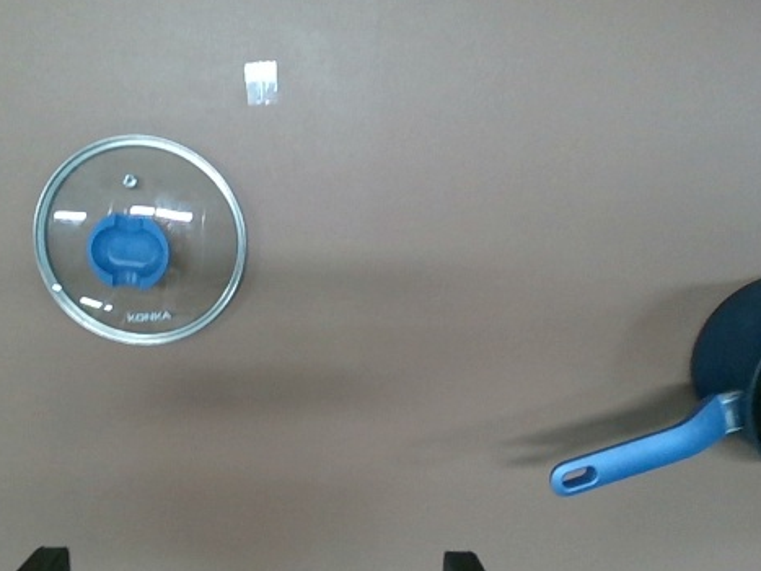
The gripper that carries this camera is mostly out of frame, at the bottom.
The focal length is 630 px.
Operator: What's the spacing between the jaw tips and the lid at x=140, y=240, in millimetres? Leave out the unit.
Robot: 350
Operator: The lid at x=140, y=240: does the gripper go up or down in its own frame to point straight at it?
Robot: up
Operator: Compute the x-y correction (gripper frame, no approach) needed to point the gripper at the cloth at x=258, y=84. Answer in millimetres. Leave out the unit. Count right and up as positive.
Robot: -23, 221
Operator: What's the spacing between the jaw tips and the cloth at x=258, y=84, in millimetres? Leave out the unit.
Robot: 417
